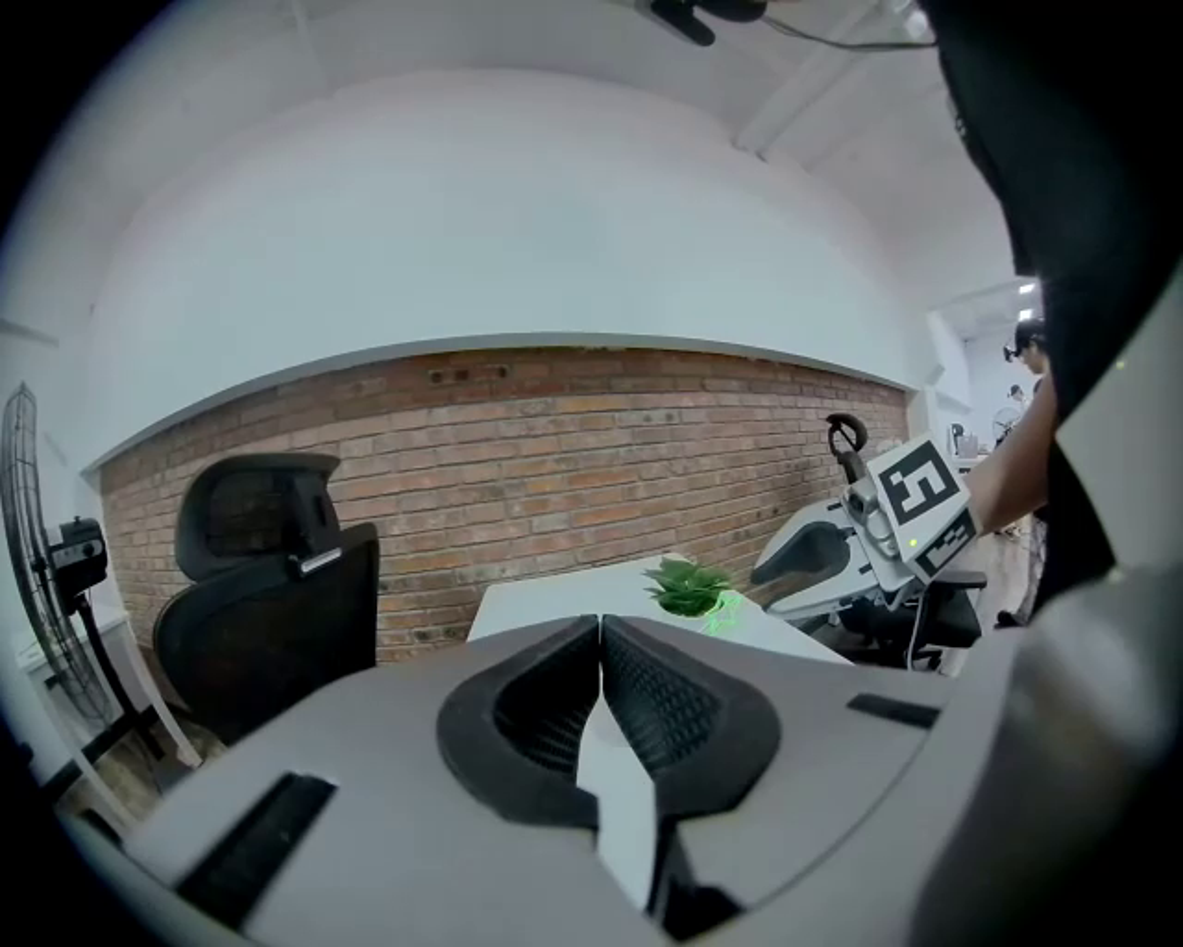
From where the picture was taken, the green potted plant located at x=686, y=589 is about 41.1 cm away.
